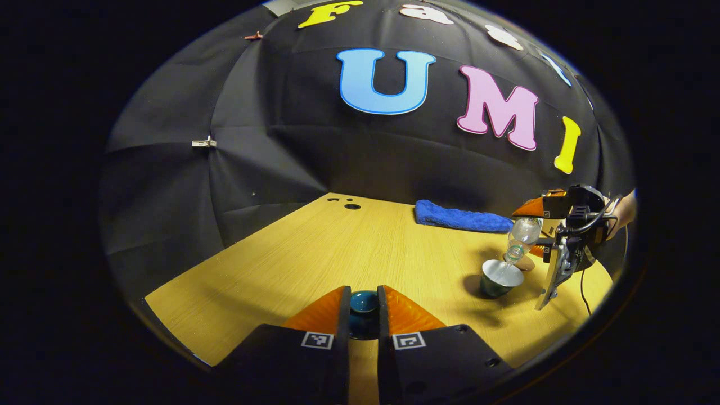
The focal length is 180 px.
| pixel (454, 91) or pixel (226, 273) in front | pixel (226, 273) |
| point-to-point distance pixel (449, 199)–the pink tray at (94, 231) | can't see any pink tray |
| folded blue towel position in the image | (462, 219) |
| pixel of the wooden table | (337, 252) |
